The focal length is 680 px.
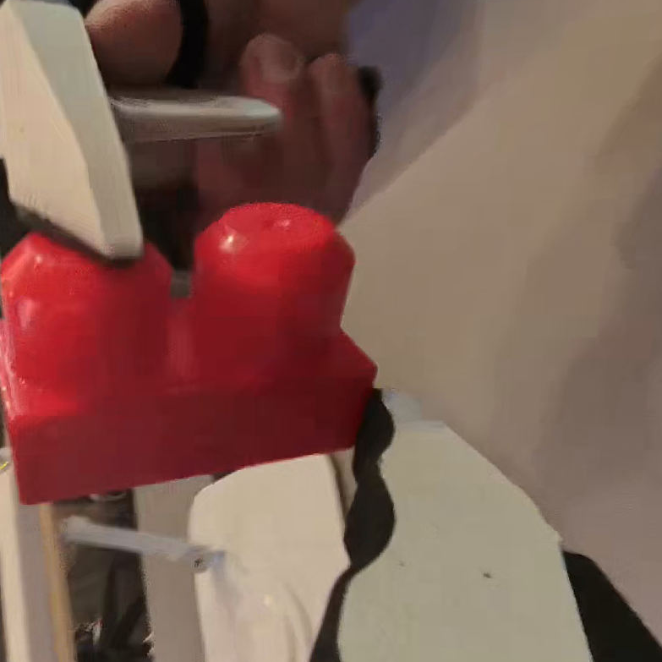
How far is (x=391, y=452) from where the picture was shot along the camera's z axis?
0.109 metres

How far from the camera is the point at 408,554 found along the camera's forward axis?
0.289 feet

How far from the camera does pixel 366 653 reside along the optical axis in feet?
0.237

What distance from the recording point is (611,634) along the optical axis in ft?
0.269

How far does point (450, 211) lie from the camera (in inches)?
14.14

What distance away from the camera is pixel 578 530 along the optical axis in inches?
11.32

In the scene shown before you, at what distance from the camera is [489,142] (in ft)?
1.148

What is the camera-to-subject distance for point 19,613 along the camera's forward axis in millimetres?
271

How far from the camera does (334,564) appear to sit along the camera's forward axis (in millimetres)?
375
